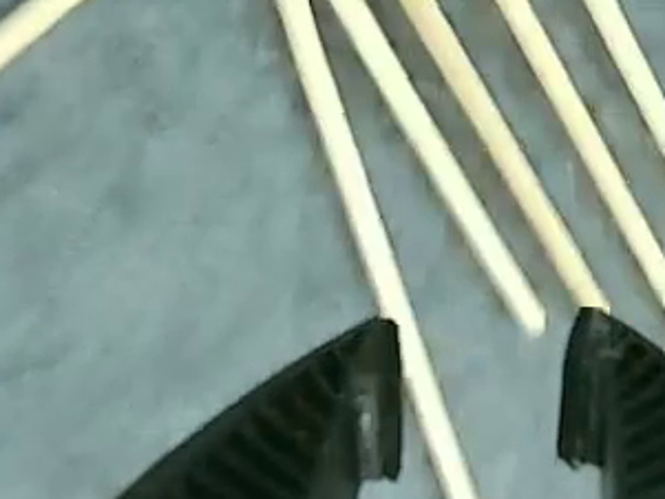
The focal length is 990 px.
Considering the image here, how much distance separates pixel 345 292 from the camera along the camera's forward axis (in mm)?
216

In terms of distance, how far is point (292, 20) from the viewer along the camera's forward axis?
18.3 cm

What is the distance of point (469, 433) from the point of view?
0.24 m

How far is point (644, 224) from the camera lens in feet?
0.73

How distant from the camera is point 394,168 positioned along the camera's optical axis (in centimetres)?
20.7

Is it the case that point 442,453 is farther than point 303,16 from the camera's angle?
Yes

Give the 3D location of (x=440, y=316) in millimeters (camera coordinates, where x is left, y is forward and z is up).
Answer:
(-24, 225, -15)

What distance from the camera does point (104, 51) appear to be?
0.18 m

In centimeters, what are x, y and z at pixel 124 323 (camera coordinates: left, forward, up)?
(4.1, 20.9, -1.4)

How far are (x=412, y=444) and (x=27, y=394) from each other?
84 millimetres

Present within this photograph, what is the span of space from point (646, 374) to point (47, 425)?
0.14 m

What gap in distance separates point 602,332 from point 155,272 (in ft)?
0.36

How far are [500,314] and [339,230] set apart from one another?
0.148ft

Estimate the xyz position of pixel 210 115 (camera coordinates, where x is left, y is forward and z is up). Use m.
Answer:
(0.023, 0.194, 0.026)

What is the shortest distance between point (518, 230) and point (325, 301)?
0.148 ft

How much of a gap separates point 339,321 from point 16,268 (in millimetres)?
64

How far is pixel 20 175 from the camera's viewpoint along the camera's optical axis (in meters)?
0.19

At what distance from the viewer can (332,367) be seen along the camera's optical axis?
4.59 inches

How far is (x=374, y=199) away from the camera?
8.20 inches
